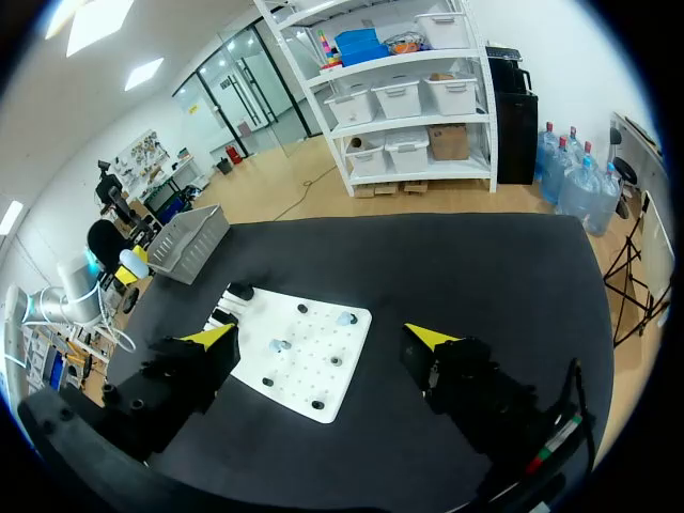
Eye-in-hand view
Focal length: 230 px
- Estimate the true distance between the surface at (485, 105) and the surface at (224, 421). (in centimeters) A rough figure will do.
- 175 cm
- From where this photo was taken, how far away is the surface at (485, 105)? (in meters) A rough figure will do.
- 0.92 m
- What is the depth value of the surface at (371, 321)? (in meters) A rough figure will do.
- 0.28 m
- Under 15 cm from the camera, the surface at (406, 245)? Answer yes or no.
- no
